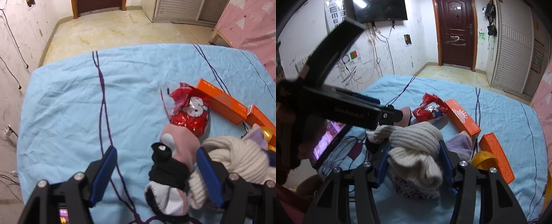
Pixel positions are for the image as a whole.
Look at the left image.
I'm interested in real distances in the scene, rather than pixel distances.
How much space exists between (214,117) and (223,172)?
12.2 centimetres

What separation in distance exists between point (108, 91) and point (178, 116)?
3.91 inches

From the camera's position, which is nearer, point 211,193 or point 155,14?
point 211,193

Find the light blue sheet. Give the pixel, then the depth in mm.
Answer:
[64, 109], 173 mm

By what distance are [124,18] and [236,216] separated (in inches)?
89.34

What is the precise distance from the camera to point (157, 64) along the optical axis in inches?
8.64

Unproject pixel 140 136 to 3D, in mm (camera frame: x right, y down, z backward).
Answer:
(3, 29, -162)

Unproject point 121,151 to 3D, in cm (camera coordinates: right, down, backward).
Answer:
(-2.0, 4.4, -15.2)

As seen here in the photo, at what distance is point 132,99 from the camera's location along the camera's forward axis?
0.185 meters

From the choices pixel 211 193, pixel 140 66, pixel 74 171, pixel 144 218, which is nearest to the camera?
pixel 211 193

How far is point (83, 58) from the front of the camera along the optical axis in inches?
8.66

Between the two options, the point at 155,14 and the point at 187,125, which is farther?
the point at 155,14

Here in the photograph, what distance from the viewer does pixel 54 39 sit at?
1.486 m

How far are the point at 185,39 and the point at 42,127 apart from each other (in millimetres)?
1840

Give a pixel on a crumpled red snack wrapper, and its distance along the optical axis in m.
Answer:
[188,110], 0.152 m

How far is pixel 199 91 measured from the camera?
17.2 centimetres

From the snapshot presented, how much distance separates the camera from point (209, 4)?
58.05 inches

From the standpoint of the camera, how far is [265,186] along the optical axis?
0.047 m

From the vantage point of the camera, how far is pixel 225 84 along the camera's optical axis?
21.2 cm
